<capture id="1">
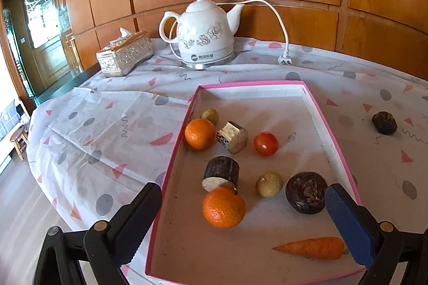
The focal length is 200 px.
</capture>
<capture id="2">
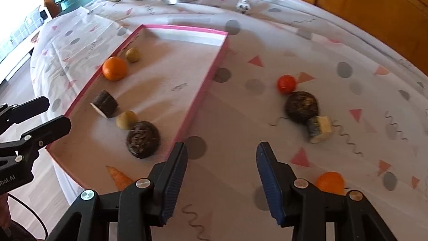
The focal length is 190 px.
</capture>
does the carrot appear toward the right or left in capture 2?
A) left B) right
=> A
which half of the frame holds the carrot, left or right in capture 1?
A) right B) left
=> A
